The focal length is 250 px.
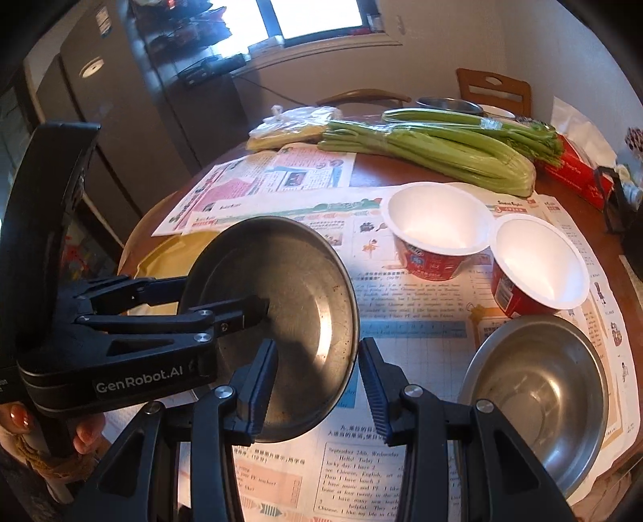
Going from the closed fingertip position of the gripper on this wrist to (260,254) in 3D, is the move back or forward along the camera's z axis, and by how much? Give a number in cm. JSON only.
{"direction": "forward", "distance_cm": 3.2}

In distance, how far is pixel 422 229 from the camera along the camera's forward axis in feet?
0.81

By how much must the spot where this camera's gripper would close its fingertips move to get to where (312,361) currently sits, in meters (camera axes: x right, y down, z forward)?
(-0.005, 0.007, 0.000)

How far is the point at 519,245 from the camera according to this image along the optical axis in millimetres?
178

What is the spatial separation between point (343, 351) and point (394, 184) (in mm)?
280

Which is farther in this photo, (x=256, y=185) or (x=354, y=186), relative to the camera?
(x=256, y=185)

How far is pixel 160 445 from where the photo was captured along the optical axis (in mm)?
49

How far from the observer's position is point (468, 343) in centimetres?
16.8

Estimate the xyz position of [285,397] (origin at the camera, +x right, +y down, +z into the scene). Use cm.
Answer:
(-1.8, 6.4, 12.4)

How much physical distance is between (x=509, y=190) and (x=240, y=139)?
4.179ft

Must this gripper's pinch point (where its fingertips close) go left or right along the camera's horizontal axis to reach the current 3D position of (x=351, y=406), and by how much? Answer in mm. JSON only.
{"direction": "right", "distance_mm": 23}

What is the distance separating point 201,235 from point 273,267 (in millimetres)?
185

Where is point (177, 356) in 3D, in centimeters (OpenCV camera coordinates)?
(-5.0, 2.7, 7.4)

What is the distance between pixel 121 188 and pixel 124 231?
0.40 metres

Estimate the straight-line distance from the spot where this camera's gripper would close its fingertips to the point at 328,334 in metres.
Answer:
0.009

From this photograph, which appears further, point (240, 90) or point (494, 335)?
point (240, 90)

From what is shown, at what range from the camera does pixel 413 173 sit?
33.5 centimetres

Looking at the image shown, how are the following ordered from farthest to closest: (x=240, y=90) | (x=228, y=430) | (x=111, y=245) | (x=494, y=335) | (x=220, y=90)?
(x=111, y=245) > (x=240, y=90) > (x=220, y=90) > (x=494, y=335) > (x=228, y=430)

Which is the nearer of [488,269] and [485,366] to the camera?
[485,366]

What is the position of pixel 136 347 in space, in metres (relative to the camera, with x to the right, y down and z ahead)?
(-0.069, 0.025, 0.072)

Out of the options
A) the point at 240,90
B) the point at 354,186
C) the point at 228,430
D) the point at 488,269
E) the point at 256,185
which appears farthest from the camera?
the point at 240,90

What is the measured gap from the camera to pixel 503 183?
0.25 metres

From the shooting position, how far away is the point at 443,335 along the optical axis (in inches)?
6.97

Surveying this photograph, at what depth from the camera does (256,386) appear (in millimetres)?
82

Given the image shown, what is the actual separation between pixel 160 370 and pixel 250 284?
0.10 meters

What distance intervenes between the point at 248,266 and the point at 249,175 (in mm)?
342

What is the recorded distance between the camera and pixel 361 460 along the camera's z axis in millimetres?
134
